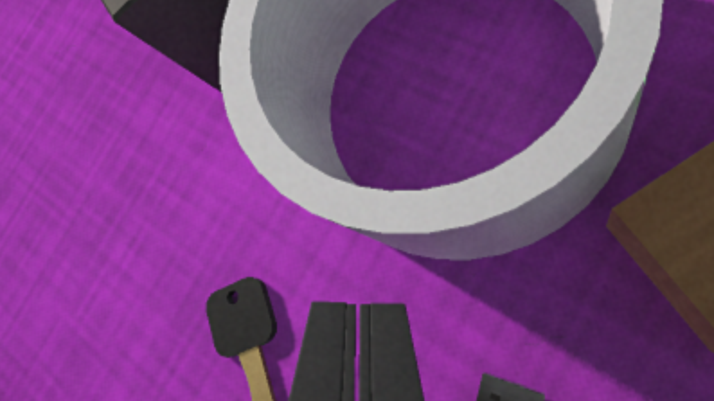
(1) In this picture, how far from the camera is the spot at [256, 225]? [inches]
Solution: 6.8
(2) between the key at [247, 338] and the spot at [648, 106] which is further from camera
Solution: key at [247, 338]
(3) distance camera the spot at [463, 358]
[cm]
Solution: 14.5
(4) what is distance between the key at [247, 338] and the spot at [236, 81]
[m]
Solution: 0.075
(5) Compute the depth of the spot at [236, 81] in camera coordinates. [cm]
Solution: 12.6
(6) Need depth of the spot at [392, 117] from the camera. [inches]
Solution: 6.5
